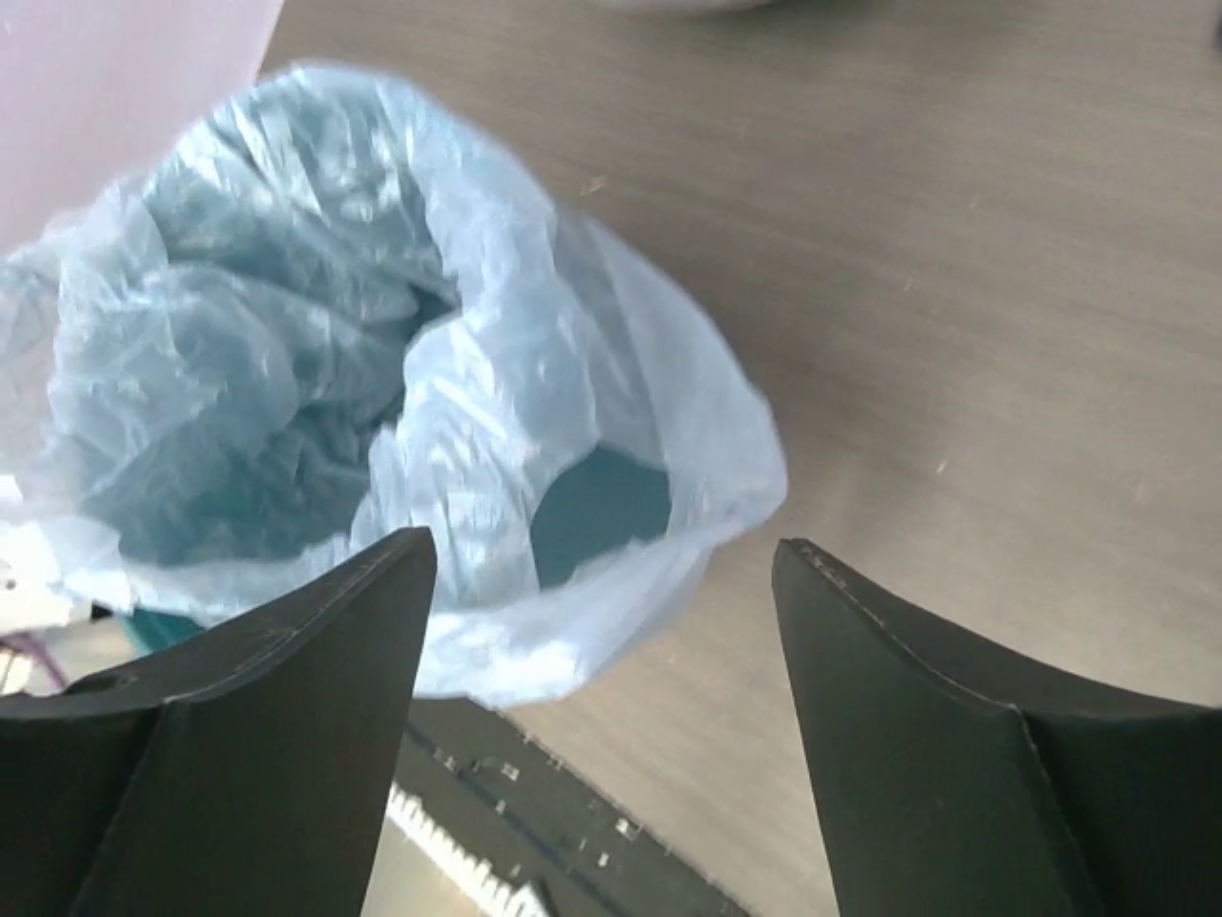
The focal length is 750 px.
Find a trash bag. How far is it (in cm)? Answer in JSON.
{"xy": [382, 402], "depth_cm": 43.8}
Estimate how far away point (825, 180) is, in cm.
46.5
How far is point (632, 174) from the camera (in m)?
0.528
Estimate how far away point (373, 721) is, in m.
0.114
